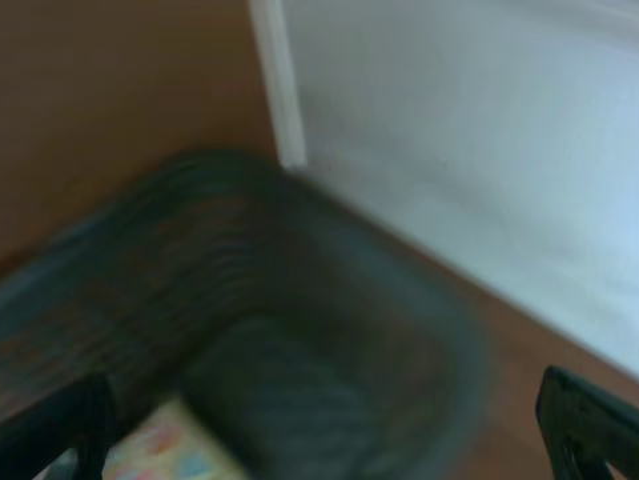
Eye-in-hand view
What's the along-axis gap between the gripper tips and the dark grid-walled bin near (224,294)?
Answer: Roughly 348 millimeters ahead of the tips.
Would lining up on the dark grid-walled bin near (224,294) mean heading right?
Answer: no
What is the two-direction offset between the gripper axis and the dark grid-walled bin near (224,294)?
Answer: Move the gripper 122 millimeters left and 201 millimeters down.
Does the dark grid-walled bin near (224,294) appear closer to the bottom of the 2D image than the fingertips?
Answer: No.
